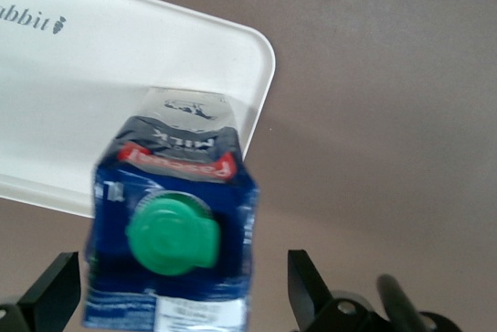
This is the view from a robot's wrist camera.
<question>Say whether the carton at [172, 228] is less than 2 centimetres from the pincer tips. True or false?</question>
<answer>false</answer>
